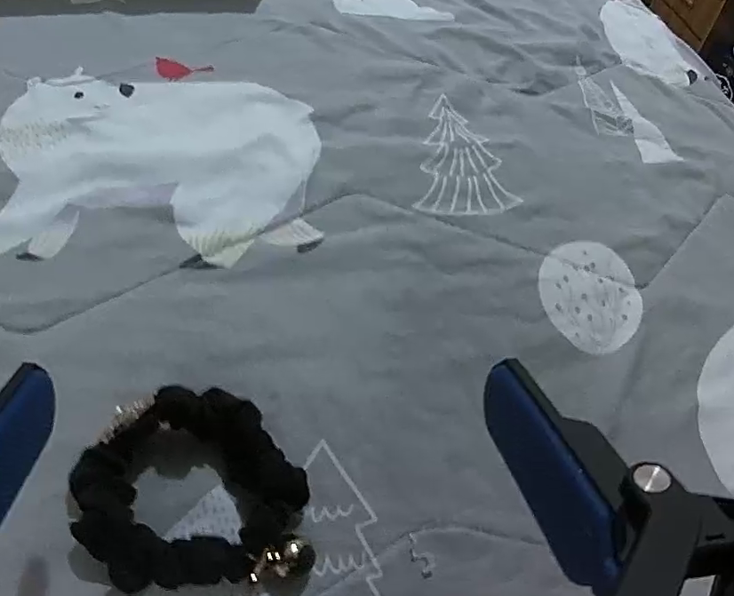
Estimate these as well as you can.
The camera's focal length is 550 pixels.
1. Estimate the distance from the camera to the point at (588, 305). (in cm) Leave out the unit.
22.5
2. Looking at this photo, what's the depth of the point at (122, 215) (cm)? Leave out the unit.
19.4
3. From where the camera is, is the point at (339, 411) the more distant one compared to the point at (217, 489)?
Yes.
4. In terms of distance to the camera, which is greater: the point at (173, 224) or the point at (387, 49)?
point at (387, 49)
5. Are the camera and the point at (694, 147) less than 60 cm apart?
Yes.
